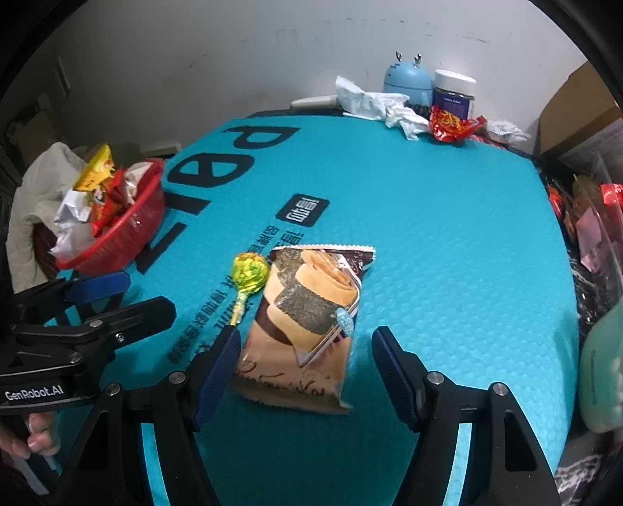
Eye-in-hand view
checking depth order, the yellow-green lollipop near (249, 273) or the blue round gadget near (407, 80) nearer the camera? The yellow-green lollipop
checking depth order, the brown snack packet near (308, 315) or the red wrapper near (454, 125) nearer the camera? The brown snack packet
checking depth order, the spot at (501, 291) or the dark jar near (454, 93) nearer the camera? The spot at (501, 291)
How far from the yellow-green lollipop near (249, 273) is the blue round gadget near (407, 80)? 35.8 cm
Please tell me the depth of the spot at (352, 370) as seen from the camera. 12.1 cm
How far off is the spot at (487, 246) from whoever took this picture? 14.9 cm
